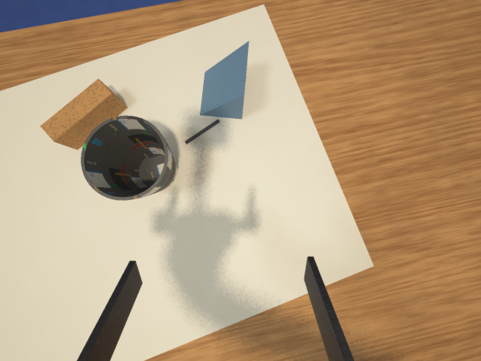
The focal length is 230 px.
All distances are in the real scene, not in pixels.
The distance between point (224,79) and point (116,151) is 15.2 centimetres.
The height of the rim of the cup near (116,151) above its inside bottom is 9.0 centimetres.
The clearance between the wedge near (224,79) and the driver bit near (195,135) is 0.4 centimetres.
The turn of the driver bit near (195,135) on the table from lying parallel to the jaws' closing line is 34°.
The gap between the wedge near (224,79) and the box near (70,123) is 9.9 centimetres.
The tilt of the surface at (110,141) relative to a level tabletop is 82°.
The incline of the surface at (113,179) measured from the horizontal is 81°.
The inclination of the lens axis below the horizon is 84°.
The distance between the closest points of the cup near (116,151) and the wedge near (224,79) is 6.8 centimetres.
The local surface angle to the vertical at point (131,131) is 8°.
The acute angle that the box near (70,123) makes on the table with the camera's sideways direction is 43°.
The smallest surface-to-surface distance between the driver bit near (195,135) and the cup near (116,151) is 2.6 centimetres.
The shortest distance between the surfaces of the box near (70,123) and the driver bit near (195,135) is 9.2 centimetres.
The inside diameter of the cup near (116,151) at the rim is 7.5 centimetres.
